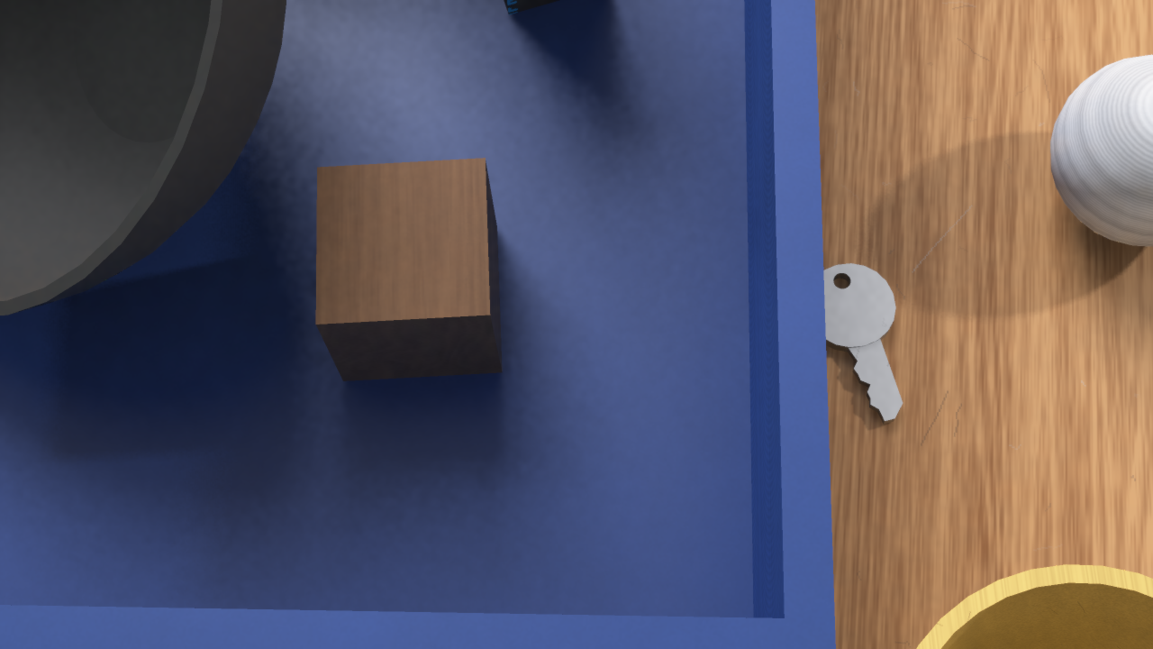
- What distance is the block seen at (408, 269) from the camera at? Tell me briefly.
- The depth is 35.3 centimetres.
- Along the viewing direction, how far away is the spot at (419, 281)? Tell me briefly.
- The depth is 35.2 centimetres.
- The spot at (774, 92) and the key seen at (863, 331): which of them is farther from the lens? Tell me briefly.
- The key seen at (863, 331) is further.
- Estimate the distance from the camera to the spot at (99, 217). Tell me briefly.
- About 38.8 centimetres.
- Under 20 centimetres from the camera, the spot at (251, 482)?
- no
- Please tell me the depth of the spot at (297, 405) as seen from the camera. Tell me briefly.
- Estimated at 38.2 centimetres.
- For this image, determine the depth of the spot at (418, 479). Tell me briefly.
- 37.5 centimetres from the camera.
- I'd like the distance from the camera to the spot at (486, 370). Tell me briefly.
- 38.2 centimetres, roughly.
